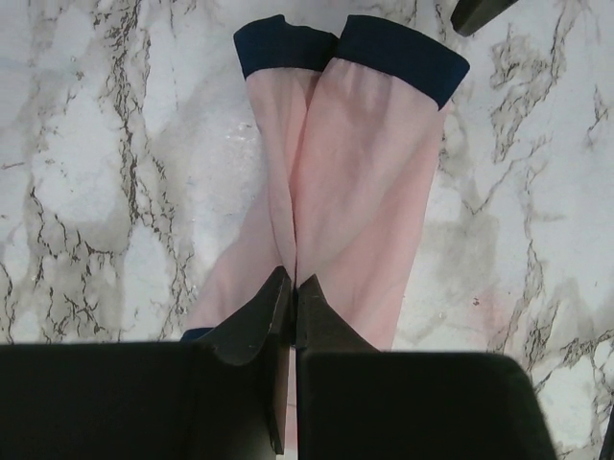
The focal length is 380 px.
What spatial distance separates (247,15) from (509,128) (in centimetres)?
15.7

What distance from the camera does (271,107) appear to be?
0.403 ft

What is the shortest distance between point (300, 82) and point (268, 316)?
3.10 inches

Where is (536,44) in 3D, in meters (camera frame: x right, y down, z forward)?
(0.128, -0.107, 0.209)

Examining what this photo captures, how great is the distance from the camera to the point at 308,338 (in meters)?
0.080

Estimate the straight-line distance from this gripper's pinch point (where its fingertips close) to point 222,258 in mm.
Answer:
65

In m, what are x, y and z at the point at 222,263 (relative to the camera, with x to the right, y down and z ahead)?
(-0.046, 0.015, 0.199)

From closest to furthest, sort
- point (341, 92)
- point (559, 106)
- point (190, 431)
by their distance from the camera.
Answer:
1. point (190, 431)
2. point (341, 92)
3. point (559, 106)

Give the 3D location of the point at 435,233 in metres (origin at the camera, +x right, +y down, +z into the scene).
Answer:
(0.071, -0.001, 0.212)

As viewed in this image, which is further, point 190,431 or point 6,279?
point 6,279

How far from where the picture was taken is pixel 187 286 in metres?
0.200

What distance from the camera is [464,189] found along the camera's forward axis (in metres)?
0.212

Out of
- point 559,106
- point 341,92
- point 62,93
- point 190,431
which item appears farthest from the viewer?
point 559,106

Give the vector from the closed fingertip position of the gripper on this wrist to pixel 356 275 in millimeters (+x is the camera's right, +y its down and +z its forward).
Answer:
(26, -1, 12)

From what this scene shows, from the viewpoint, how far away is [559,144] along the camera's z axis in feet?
0.708

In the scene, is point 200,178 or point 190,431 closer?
point 190,431

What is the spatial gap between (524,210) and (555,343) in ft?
0.278

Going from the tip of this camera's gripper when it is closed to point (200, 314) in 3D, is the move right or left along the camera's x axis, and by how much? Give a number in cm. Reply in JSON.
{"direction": "left", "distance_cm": 5.2}

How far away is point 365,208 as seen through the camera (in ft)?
0.412

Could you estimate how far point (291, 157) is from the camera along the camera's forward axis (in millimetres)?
129

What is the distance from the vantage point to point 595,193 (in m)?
0.221

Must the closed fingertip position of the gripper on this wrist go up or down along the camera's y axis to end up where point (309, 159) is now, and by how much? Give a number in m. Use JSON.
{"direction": "up", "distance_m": 0.044}

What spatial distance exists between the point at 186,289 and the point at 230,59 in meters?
0.123

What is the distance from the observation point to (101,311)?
0.197 meters

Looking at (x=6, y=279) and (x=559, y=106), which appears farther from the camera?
(x=559, y=106)

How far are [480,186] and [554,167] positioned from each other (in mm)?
48

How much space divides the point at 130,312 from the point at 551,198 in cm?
24.5
